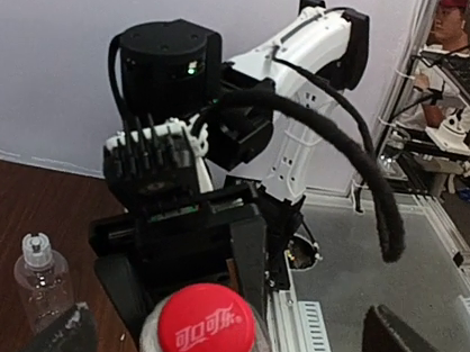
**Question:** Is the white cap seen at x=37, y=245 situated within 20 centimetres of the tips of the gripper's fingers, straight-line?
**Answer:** Nope

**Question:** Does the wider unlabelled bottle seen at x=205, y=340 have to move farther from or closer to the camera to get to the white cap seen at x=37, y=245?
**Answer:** Farther

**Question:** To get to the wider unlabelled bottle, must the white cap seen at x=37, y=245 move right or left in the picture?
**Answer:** Right

